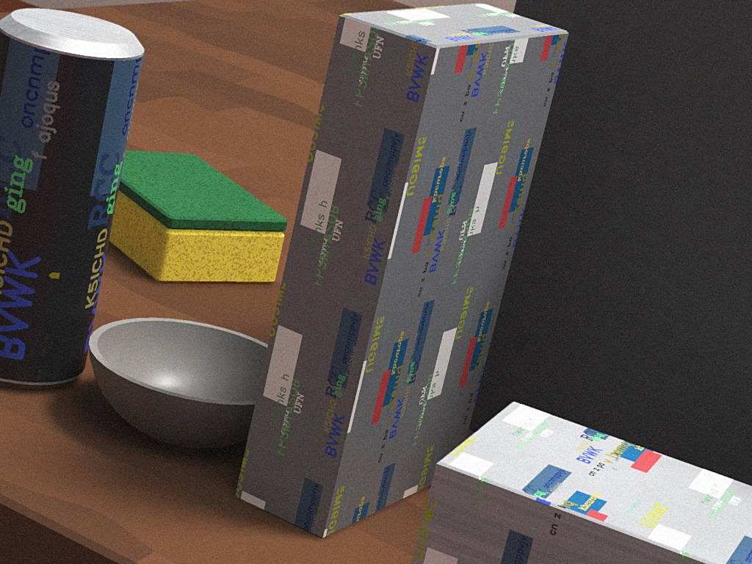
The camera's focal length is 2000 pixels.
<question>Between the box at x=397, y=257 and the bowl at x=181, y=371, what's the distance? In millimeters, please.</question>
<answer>About 146 mm.</answer>
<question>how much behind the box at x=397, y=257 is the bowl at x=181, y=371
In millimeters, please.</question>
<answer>About 113 mm.</answer>
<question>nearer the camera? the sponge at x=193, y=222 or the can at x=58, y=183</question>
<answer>The can.</answer>
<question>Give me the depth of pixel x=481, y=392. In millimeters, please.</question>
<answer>About 797 mm.</answer>
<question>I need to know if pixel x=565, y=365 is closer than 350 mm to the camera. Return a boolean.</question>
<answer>False</answer>
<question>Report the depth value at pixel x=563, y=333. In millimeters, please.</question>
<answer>About 758 mm.</answer>
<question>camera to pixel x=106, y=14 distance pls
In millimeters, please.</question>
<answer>About 1405 mm.</answer>
